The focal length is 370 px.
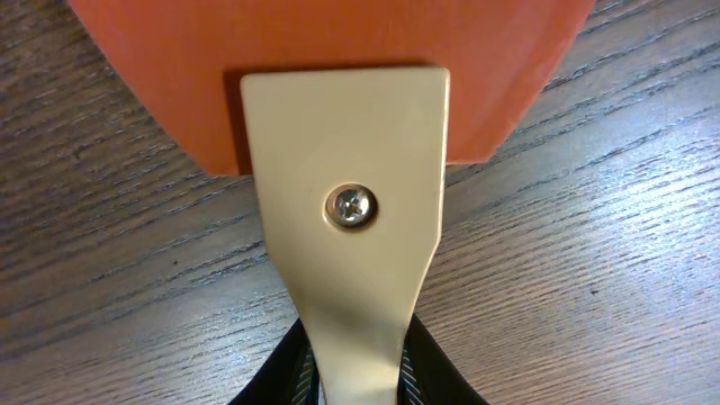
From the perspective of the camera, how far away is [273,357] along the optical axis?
0.070 meters

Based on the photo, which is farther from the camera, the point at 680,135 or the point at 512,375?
the point at 512,375

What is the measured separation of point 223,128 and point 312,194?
0.060ft

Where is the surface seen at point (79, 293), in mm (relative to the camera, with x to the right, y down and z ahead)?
(-69, 22, 89)

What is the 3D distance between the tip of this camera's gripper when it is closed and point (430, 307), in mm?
20

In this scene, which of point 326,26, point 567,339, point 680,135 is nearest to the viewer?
point 326,26

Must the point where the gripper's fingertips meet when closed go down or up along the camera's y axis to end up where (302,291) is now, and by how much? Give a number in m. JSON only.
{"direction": "up", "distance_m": 0.017}

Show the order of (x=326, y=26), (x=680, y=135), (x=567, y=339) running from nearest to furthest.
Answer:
(x=326, y=26), (x=680, y=135), (x=567, y=339)

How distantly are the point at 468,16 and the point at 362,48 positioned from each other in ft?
0.056

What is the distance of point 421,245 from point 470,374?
6.1cm

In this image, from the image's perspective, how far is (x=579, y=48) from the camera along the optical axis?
7.3 cm

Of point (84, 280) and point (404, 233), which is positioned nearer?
point (404, 233)

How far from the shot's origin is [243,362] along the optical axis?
100 millimetres

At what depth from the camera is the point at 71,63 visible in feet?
0.229

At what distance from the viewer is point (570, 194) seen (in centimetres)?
8.6

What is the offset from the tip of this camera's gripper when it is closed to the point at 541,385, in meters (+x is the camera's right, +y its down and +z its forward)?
(0.055, 0.021, 0.014)

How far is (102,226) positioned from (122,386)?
0.050m

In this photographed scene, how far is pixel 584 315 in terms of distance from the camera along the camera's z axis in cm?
10.0

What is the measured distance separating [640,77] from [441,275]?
0.201ft

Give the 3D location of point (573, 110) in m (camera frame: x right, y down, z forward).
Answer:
(0.046, -0.020, 0.078)

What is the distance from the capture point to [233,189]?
8.1 cm

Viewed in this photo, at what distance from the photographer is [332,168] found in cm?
6.1

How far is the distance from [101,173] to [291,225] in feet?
0.155

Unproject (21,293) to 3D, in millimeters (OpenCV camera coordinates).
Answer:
(-83, 22, 88)

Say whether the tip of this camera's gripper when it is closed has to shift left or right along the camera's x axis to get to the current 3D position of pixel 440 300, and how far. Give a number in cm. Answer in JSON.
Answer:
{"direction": "right", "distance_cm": 2.2}

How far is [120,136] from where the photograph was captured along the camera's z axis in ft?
0.248

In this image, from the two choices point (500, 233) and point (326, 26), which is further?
point (500, 233)
